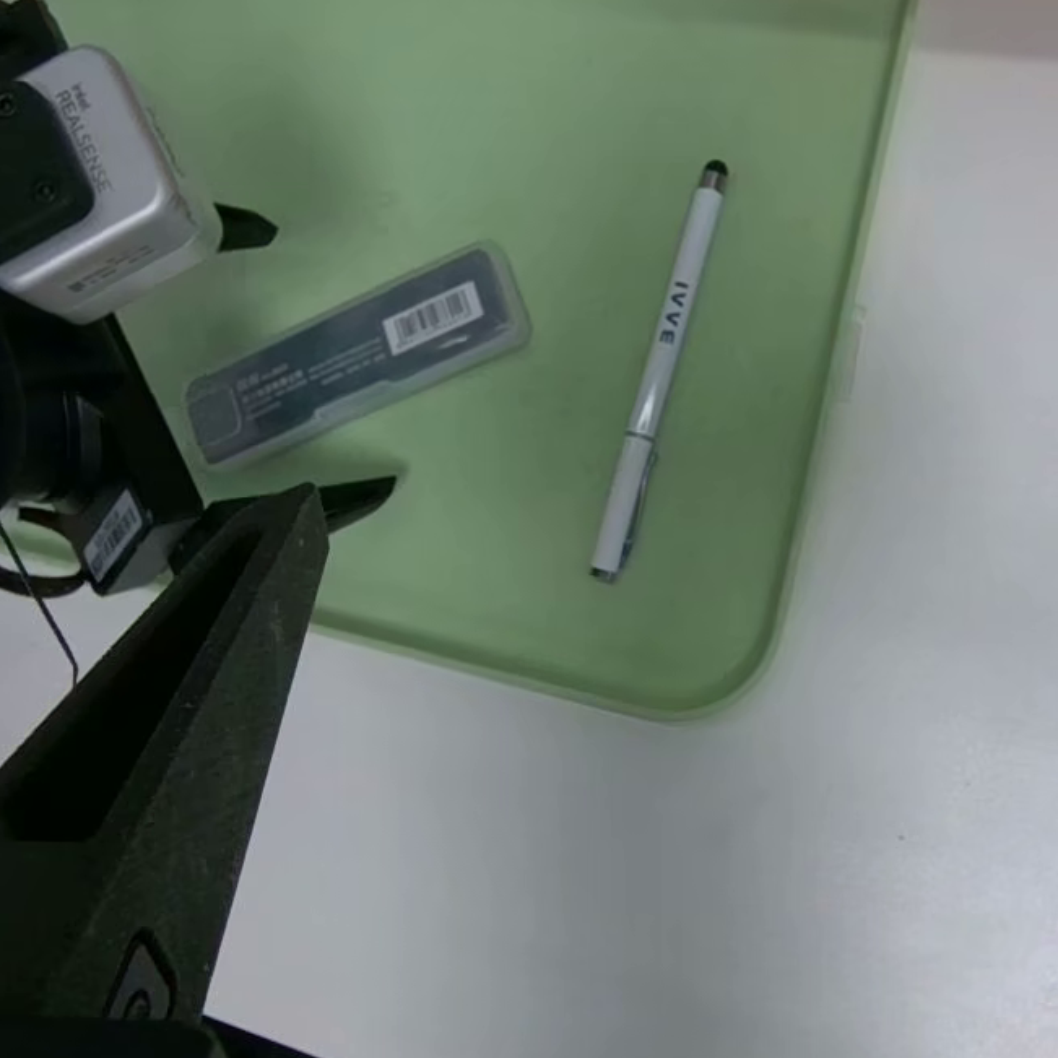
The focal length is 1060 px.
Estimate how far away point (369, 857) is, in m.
0.359
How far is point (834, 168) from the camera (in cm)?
33.6
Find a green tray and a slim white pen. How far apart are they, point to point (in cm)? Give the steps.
Green tray: pixel (431, 112), depth ≈ 37.1 cm
Slim white pen: pixel (676, 307), depth ≈ 33.9 cm
Gap across the image ≈ 11.5 cm
Depth gap = 37.1 − 33.9 = 3.2 cm
Total distance = √(gap across the image² + depth gap²) = √(11.5² + 3.2²) = 11.9 cm
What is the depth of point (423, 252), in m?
0.368
